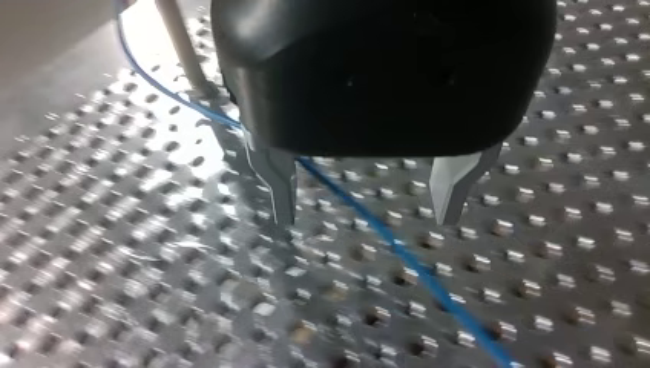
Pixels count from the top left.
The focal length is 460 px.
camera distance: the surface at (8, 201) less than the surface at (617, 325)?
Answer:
No.
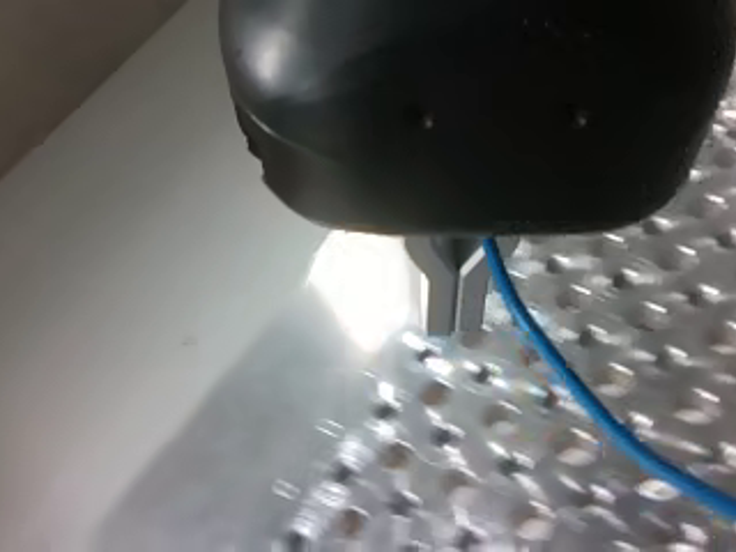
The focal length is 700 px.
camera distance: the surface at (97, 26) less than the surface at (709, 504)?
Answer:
No.
